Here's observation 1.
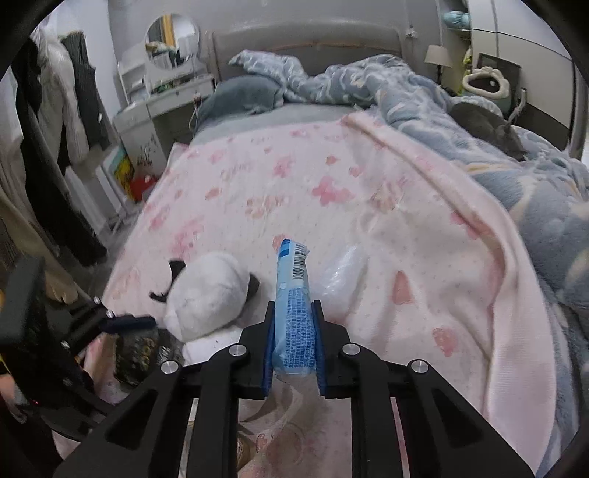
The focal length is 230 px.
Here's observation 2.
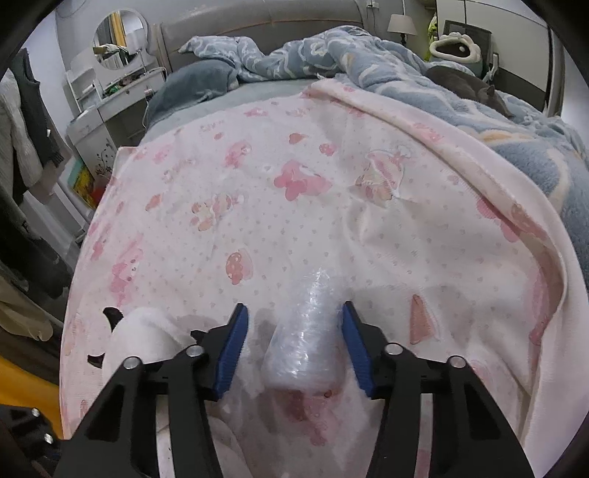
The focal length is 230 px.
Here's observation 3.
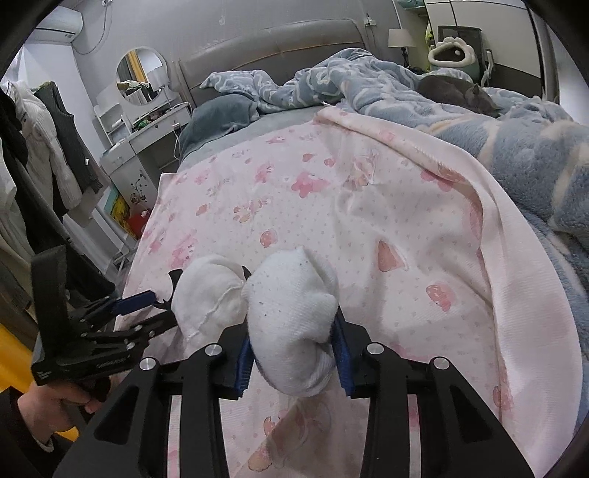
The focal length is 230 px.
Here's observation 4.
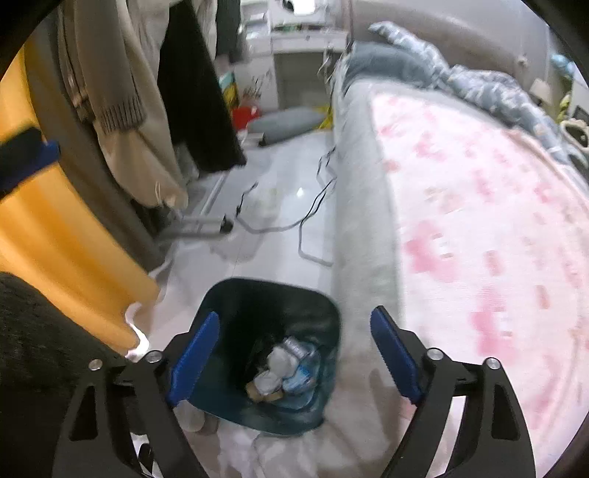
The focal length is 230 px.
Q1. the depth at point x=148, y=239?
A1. 0.644 metres

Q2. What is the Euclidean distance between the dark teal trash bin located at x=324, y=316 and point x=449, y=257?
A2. 0.250 metres

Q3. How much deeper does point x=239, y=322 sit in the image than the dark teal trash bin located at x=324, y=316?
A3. 0.074 metres

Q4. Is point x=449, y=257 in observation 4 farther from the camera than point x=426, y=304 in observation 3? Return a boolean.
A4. true

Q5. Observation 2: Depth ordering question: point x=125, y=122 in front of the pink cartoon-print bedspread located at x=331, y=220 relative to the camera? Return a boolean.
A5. false

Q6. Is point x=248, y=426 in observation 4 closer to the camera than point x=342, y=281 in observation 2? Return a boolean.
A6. false

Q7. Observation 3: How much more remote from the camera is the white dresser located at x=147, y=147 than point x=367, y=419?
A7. 1.236 metres

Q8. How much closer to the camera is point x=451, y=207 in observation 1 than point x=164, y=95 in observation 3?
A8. 1.055 metres

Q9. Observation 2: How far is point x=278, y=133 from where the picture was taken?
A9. 0.302 metres

